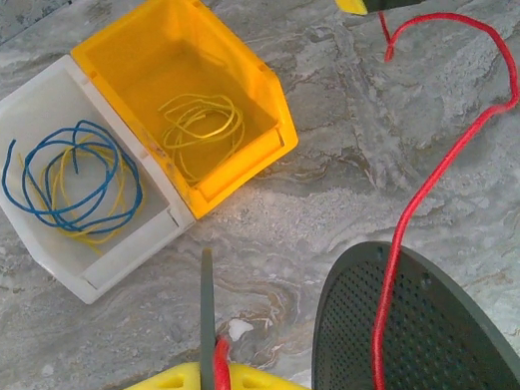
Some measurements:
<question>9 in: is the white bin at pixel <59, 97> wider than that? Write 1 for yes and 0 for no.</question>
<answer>0</answer>
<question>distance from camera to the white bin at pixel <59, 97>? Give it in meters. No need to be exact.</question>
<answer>0.36 m</answer>
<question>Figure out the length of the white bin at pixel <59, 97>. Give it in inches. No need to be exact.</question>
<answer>7 in</answer>
